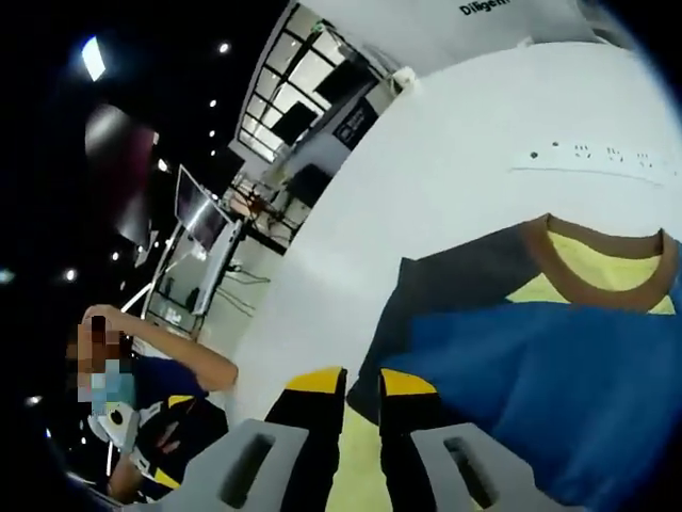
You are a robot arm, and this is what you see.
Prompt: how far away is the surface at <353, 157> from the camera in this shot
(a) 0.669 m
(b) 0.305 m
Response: (a) 0.669 m

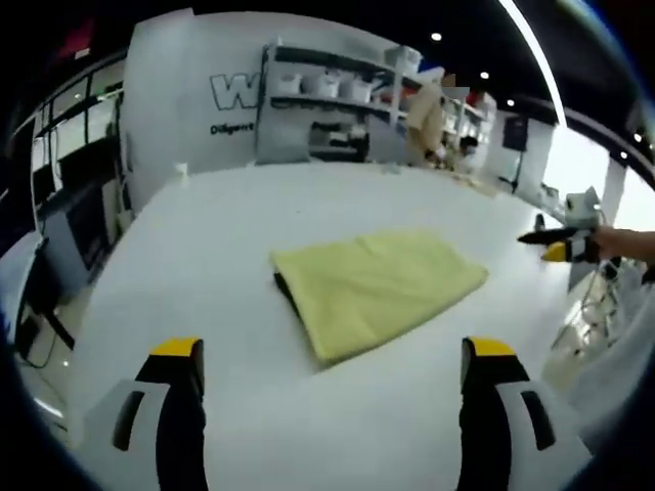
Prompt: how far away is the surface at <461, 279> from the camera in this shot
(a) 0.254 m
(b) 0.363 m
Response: (b) 0.363 m

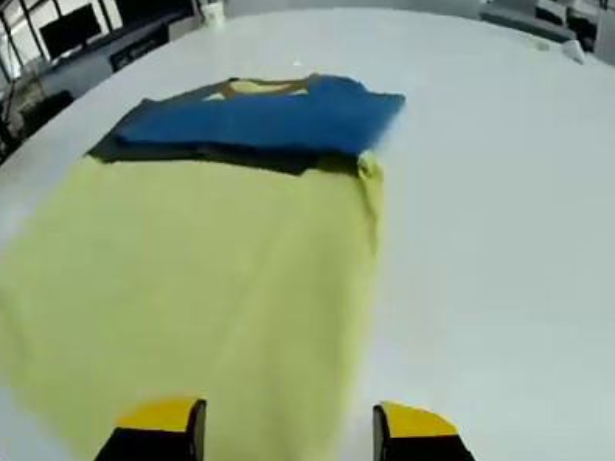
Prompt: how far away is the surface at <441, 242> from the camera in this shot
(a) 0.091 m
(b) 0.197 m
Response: (b) 0.197 m

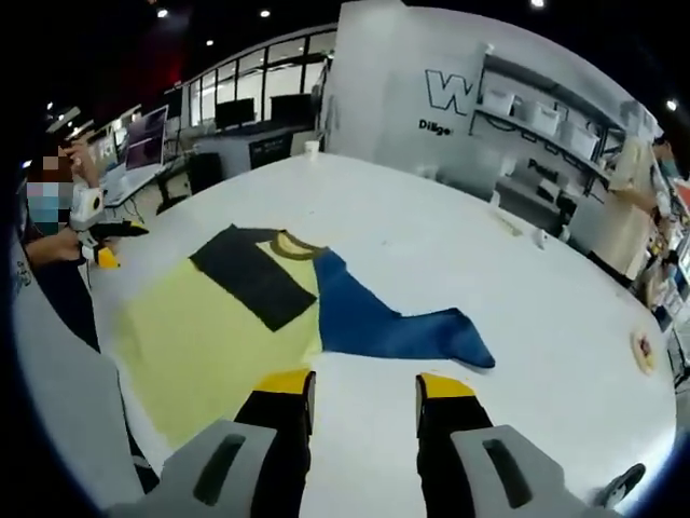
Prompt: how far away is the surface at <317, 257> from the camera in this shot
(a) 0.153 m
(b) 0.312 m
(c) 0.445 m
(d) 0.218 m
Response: (c) 0.445 m

